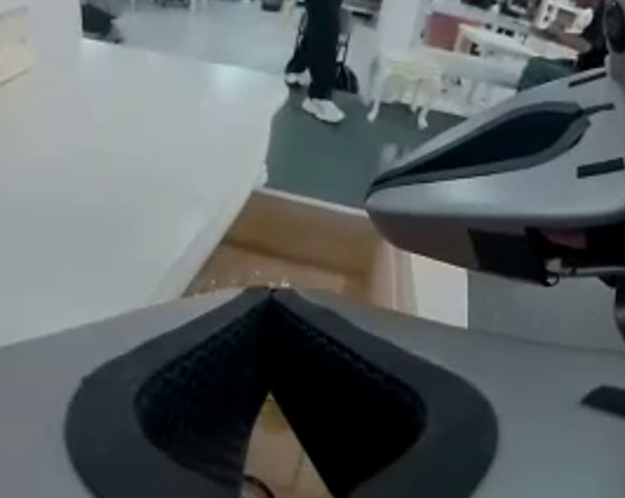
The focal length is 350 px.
[request] is the camera less than 500 millimetres away from the surface at (247, 179)
Answer yes or no.
[reply] yes
[request] How much depth separates the surface at (445, 369) from the surface at (200, 106)? Report lengths in millimeters.
[reply] 247
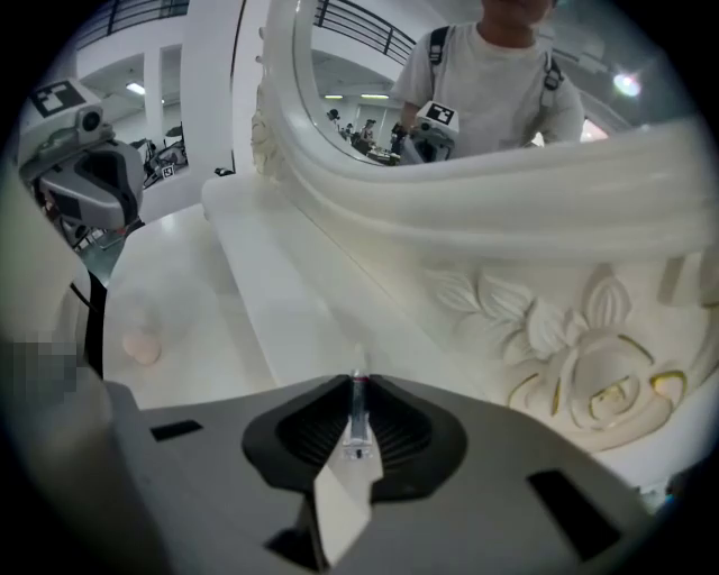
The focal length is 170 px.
[request] is the camera less than 120 millimetres away from the surface at (340, 295)
Answer yes or no.
[reply] no
[request] How much depth separates the surface at (303, 173) from the surface at (307, 199)? Report lengths in millimeters.
[reply] 33
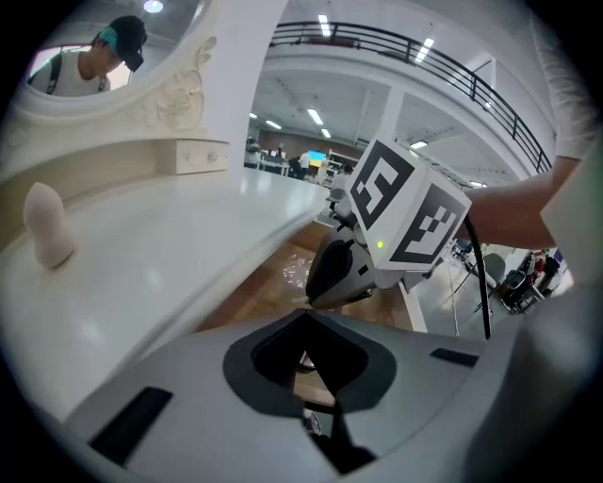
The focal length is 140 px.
[request] is the camera less than 42 millimetres away from the surface at (320, 323)
Answer yes or no.
[reply] no
[request] How much depth separates the surface at (238, 240) from the surface at (262, 133)? Report lengths in millimeters.
[reply] 3986
